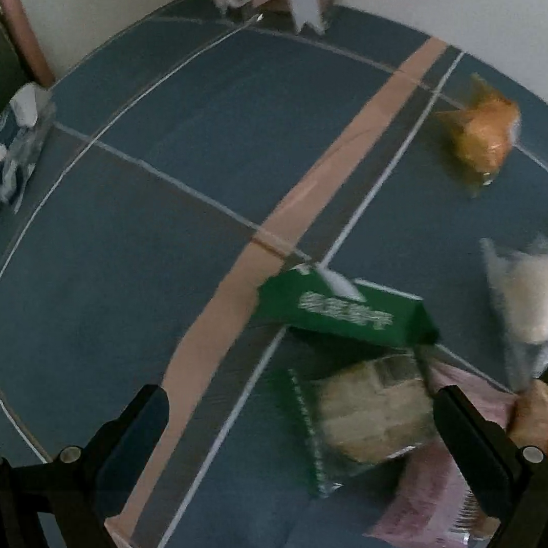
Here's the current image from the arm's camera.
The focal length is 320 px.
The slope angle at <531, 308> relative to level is 35°.
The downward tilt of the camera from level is 69°.
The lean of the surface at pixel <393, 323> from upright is 77°.
